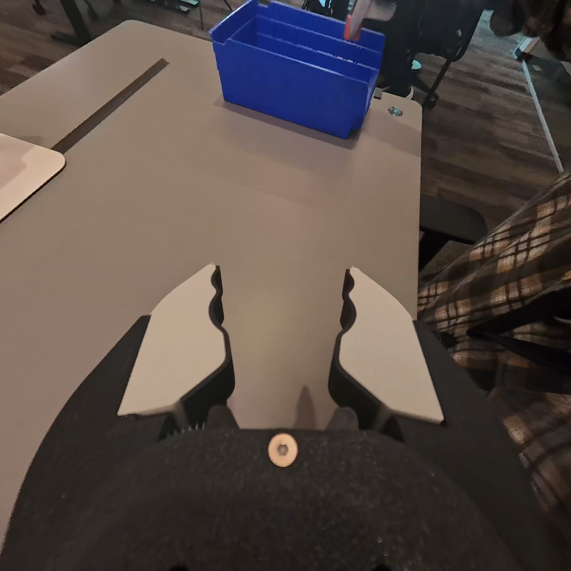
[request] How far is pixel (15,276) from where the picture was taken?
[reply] 28.3 centimetres.
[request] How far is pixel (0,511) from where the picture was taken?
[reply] 19.7 centimetres.
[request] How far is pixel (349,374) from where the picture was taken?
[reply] 7.0 centimetres.
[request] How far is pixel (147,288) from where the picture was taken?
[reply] 29.6 centimetres.
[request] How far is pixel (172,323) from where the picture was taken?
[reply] 8.5 centimetres.
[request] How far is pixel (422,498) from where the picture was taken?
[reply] 4.4 centimetres.
